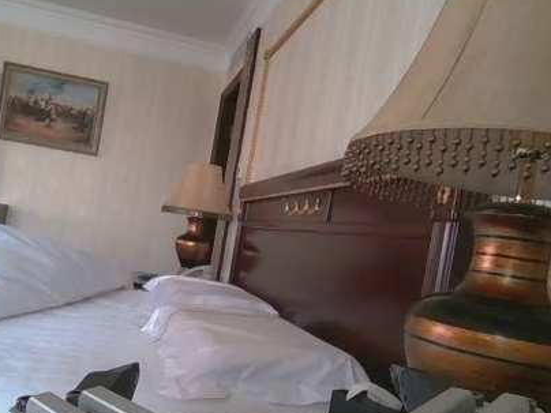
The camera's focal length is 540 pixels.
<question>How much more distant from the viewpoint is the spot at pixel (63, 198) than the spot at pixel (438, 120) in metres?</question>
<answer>3.73 m farther.</answer>
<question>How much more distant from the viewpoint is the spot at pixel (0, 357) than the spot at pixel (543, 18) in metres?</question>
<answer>0.56 m farther.</answer>
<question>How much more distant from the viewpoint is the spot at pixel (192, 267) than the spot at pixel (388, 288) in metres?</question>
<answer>1.95 m farther.</answer>
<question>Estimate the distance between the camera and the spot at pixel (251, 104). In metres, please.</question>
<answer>The depth is 3.39 m.</answer>
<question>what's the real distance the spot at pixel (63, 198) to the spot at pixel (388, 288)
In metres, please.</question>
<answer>Roughly 3.59 m.</answer>
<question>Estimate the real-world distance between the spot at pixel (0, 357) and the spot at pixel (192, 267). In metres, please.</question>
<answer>approx 2.17 m</answer>
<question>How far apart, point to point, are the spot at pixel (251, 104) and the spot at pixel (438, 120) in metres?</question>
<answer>They're about 2.94 m apart.</answer>
